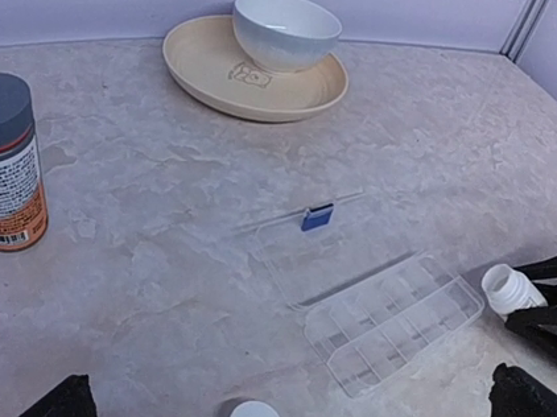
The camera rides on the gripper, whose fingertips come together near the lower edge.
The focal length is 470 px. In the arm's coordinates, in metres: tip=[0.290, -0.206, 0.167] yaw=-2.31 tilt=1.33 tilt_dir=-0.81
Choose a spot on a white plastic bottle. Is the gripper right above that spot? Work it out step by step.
White plastic bottle: at (507, 289)
Going straight down, the gripper lands: below the picture
Error right in the picture ≈ 0.181 m
Error up in the picture ≈ 0.125 m
Picture right, in the arm's axes = (cos(yaw), sin(yaw)) = (cos(-2.31), sin(-2.31)) = (-0.674, -0.739)
Picture up, in the arm's axes = (-sin(yaw), cos(yaw)) = (0.739, -0.674)
Move = error right × picture right + error up × picture up = 0.181 × (-0.674, -0.739) + 0.125 × (0.739, -0.674) = (-0.030, -0.218) m
Target = tip + move = (0.290, -0.206) + (-0.030, -0.218) = (0.260, -0.424) m
Distance to move = √((-0.030)² + (-0.218)²) = 0.220 m
Lined up (within 0.02 m)? 0.220 ≥ 0.02, so no
